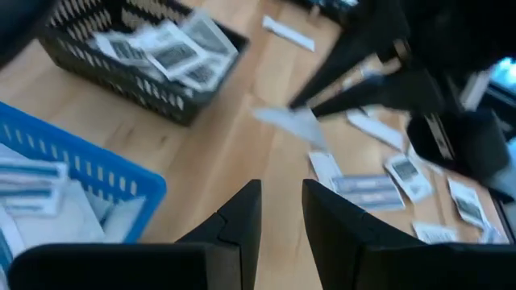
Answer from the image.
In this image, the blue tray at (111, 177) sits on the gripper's left.
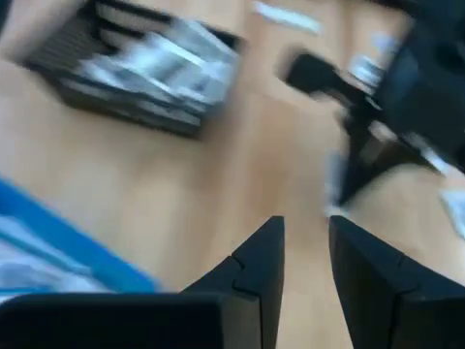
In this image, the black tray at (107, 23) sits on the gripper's left.
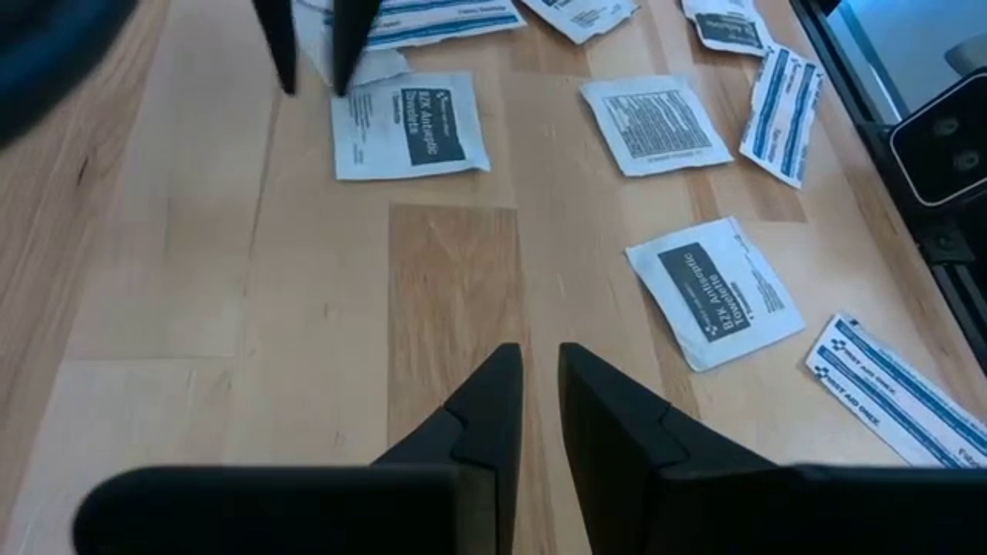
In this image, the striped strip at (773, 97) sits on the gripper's right.
